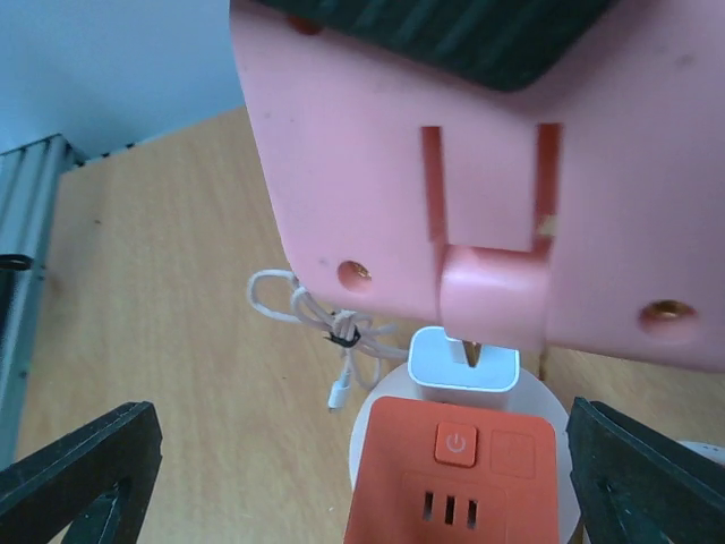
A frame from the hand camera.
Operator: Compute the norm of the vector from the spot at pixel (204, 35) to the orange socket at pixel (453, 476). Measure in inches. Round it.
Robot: Around 21 inches
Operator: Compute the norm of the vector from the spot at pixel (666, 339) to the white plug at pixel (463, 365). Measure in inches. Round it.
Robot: Around 5 inches
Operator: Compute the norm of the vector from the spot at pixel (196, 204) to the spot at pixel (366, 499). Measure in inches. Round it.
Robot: Around 13 inches
